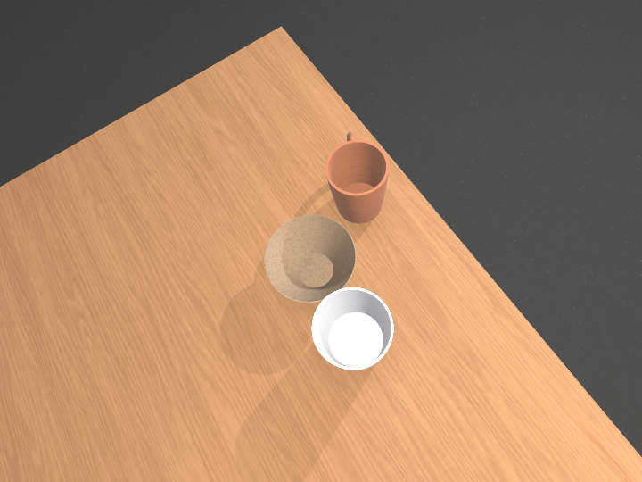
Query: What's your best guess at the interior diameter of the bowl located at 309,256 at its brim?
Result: 10.4 cm.
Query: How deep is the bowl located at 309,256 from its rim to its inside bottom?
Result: 5.3 cm.
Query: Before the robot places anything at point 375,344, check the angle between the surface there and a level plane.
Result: 0 degrees.
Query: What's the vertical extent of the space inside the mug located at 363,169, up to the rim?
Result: 8.9 cm.
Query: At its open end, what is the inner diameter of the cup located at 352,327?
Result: 7.7 cm.
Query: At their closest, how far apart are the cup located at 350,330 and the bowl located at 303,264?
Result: 0.6 cm.
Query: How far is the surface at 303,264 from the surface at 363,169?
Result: 14.4 cm.
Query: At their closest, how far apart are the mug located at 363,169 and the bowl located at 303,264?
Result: 2.2 cm.
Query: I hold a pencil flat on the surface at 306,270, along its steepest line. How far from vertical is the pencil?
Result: 90 degrees.
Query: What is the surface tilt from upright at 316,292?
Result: 30 degrees.
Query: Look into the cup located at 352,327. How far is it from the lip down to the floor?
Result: 8.6 cm.
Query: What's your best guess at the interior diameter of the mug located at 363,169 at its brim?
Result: 6.6 cm.
